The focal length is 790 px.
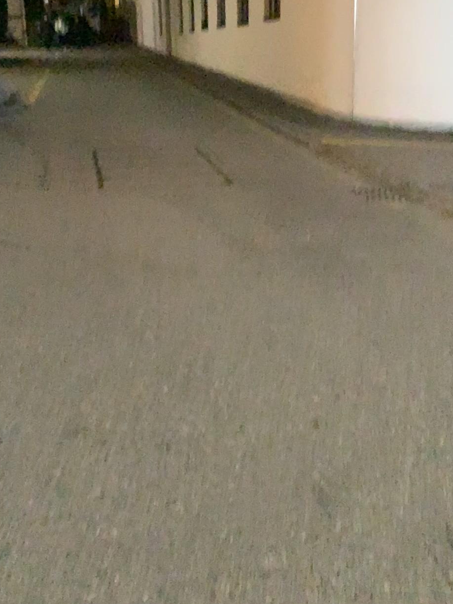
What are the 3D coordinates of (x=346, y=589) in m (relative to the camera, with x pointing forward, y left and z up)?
(2.02, -0.30, -0.71)

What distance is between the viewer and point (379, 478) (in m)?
2.49

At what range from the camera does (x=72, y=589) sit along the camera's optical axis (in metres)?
2.02

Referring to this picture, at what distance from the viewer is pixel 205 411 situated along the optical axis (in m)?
2.89

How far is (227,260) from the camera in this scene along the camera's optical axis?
4.71 m

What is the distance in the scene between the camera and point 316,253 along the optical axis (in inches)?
191

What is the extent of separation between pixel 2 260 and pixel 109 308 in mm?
1124

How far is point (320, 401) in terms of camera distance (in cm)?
298

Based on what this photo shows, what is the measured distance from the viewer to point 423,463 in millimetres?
2571

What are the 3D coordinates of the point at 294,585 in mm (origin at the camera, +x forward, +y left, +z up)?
(2032, -169, -709)

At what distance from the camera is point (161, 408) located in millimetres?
2915

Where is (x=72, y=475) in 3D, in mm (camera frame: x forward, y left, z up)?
(2498, 482, -540)

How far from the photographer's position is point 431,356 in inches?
133

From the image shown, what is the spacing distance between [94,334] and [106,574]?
1638 mm
